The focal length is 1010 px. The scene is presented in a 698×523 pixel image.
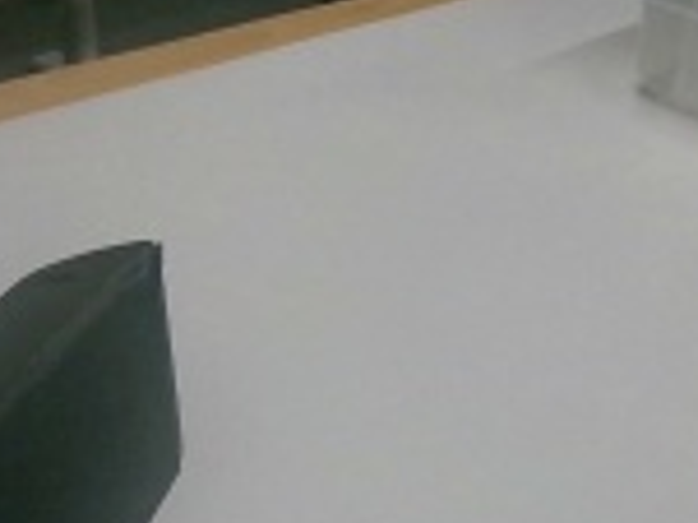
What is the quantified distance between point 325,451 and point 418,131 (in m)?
0.215

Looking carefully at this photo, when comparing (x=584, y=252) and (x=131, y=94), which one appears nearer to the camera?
(x=584, y=252)

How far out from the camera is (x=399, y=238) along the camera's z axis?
1.247 ft

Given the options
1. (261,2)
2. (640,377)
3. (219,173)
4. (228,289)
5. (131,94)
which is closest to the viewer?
(640,377)

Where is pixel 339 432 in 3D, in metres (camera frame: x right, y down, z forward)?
(-0.002, 0.049, 0.288)

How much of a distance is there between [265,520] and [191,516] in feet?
0.061

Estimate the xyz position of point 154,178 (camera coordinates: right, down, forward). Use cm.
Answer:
(-7.4, -3.2, 41.0)

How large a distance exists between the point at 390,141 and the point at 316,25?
17.3 cm

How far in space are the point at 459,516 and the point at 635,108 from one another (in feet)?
0.989

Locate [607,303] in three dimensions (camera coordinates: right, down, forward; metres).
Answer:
(0.093, 0.015, 0.350)

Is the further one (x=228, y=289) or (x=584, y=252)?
(x=584, y=252)

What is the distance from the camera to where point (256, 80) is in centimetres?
49.4

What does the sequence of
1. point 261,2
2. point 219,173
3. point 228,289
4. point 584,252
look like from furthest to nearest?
1. point 261,2
2. point 219,173
3. point 584,252
4. point 228,289

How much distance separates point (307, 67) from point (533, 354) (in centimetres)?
24.1

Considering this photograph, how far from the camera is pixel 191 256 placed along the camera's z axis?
0.362 m

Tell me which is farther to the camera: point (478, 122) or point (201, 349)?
point (478, 122)

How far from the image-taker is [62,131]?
43.7cm

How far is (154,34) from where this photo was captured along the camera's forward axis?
227.0 centimetres

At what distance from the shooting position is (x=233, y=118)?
1.508 ft

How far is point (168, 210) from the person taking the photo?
388 mm

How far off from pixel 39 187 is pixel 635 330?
227mm

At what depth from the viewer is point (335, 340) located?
1.069 ft

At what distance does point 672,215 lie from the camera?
0.408 m
